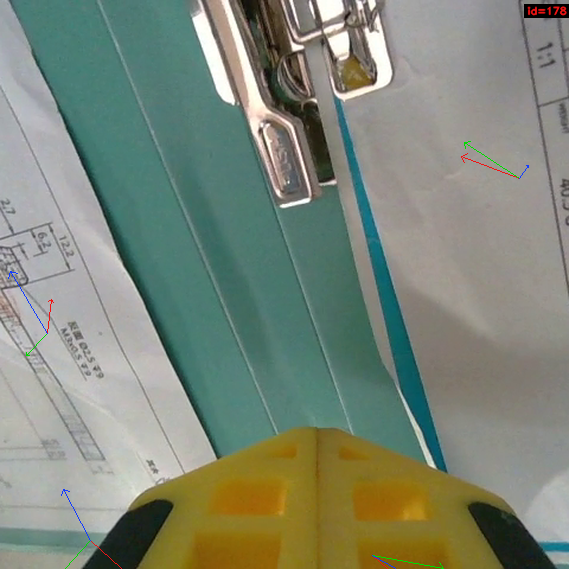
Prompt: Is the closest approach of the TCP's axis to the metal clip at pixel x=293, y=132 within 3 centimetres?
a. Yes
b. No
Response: b.

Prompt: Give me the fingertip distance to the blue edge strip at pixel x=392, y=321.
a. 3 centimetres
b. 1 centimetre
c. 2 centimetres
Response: a.

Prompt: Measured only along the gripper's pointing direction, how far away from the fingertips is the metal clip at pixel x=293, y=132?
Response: 2 centimetres

